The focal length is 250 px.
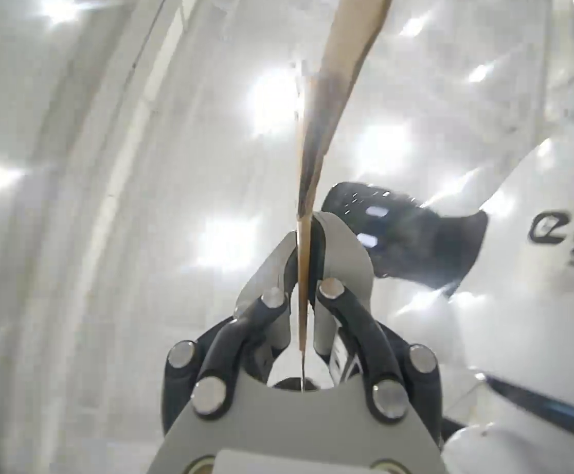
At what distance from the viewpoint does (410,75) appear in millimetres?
3406

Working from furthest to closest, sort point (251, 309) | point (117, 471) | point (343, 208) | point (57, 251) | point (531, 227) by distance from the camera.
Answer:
point (57, 251) > point (117, 471) > point (343, 208) > point (531, 227) > point (251, 309)

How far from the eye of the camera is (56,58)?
2.87 m

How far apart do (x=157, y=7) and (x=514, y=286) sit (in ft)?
14.83

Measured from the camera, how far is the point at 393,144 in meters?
3.53

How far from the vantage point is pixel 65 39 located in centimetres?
284.2

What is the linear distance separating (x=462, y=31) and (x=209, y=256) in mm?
5016

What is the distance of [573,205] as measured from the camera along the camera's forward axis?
18.4cm

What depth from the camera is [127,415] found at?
2.04 meters

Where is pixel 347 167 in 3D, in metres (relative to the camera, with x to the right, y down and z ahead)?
(0.962, -1.045, 3.584)

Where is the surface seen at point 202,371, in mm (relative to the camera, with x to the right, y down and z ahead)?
(-22, 36, 66)

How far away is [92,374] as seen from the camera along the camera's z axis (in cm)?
215.1

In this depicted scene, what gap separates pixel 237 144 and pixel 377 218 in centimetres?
346.8

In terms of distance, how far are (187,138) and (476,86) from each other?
14.353 ft

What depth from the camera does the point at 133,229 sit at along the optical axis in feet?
11.01

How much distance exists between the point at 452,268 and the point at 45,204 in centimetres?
435.7

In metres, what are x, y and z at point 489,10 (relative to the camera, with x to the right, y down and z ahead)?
(3.093, -3.458, 3.186)

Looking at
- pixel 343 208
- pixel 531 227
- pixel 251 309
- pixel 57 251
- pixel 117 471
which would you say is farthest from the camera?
pixel 57 251

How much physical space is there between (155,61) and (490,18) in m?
4.94

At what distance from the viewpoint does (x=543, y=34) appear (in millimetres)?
3183

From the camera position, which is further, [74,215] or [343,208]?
[74,215]

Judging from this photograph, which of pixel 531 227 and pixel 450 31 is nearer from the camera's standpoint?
pixel 531 227

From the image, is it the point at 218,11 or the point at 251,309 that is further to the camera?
the point at 218,11
